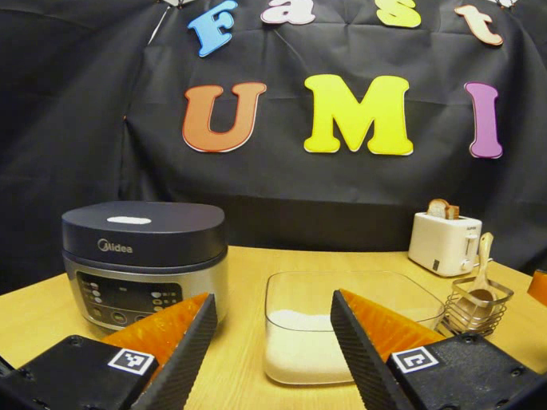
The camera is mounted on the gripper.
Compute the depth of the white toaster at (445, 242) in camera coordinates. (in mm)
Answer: ~478 mm.
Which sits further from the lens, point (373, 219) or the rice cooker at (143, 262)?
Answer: Point (373, 219).
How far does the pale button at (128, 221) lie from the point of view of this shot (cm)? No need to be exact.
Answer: ~25 cm.
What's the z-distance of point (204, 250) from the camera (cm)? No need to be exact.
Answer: ~26 cm.
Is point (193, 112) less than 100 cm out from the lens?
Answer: Yep.
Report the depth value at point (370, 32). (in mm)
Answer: ~621 mm.
